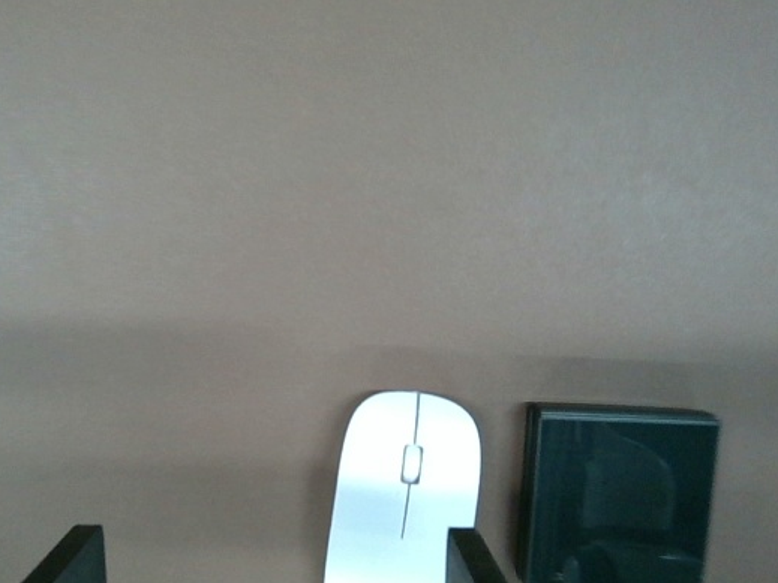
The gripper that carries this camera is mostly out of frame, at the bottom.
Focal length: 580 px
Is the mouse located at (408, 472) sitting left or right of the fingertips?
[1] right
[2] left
[1] right

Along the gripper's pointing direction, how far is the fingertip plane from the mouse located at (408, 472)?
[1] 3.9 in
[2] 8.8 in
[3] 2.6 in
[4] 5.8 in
[3] 2.6 in

